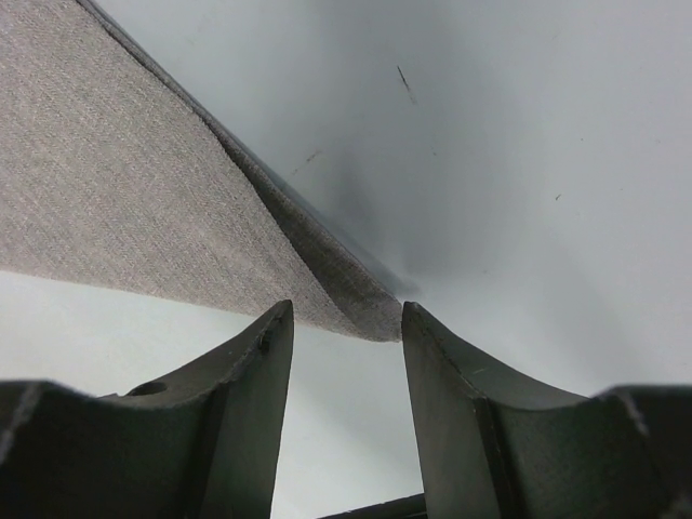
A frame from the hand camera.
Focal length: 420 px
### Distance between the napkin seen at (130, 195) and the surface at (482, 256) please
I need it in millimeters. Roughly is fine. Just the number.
159

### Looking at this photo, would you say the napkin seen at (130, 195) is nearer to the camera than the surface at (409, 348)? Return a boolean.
False

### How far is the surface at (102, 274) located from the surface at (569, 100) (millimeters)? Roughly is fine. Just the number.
229

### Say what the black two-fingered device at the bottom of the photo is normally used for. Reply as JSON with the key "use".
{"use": "grasping and holding objects"}

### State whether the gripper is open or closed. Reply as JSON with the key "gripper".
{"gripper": "open"}

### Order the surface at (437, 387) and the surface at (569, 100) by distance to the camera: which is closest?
surface at (437, 387)

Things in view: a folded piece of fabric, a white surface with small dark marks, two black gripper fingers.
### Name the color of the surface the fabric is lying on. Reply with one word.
White

